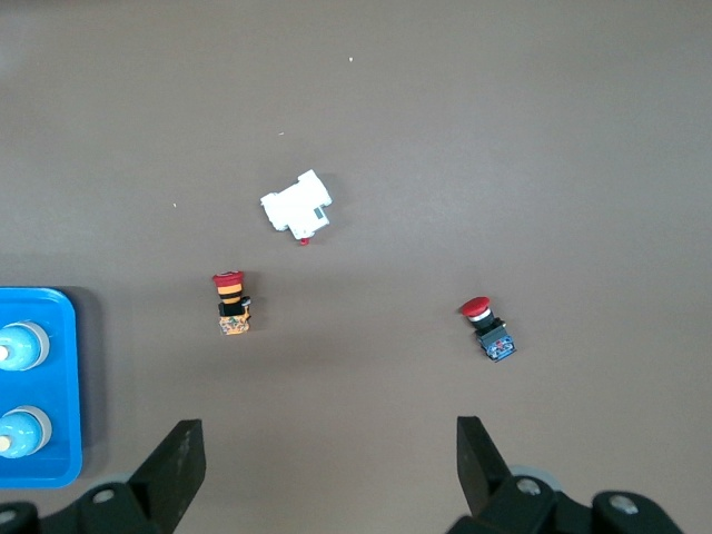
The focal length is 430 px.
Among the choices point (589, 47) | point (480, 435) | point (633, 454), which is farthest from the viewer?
point (633, 454)

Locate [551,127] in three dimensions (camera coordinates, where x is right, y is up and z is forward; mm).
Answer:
(245, 180, 544)

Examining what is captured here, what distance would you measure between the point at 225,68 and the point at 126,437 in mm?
510

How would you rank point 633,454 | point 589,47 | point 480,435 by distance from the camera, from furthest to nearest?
point 633,454 > point 589,47 > point 480,435

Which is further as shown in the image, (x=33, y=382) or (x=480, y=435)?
(x=33, y=382)

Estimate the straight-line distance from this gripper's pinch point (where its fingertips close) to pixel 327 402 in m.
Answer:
0.43

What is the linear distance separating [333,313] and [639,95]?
478 mm

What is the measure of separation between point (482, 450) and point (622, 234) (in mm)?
536

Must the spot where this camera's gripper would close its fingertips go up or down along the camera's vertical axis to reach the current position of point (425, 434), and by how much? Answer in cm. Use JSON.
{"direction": "down", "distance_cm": 16.3}

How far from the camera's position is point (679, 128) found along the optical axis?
54.1 centimetres

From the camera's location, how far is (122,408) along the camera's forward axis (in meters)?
0.58

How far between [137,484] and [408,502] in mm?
555

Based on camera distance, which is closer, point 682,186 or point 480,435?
point 480,435

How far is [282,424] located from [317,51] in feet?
1.60

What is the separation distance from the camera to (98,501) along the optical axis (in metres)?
0.10

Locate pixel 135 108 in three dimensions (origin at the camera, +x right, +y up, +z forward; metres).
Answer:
(-0.287, 0.206, 0.549)

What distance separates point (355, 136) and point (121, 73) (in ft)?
1.02

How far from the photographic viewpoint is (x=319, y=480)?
58.4cm

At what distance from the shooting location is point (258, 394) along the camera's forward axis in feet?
1.89

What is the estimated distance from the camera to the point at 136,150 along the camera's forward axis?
1.816 ft

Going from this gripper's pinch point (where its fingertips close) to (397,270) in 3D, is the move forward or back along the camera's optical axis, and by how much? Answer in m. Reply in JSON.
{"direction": "forward", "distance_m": 0.398}

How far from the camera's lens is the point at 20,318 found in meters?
0.57

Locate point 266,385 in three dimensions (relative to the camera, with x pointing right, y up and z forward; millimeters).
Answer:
(-123, -156, 575)

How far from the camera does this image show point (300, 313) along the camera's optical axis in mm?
568

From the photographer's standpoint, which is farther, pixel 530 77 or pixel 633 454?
pixel 633 454

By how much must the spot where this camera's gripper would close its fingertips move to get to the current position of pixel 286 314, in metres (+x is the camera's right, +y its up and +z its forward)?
(-0.084, 0.000, 0.404)

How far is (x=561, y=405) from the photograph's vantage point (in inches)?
22.49
